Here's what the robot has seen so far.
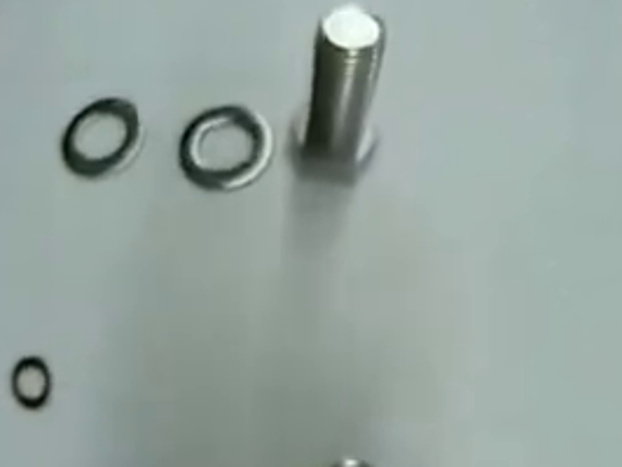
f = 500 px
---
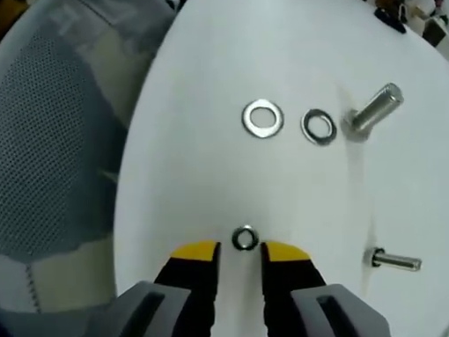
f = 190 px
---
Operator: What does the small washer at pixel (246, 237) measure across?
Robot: 19 mm
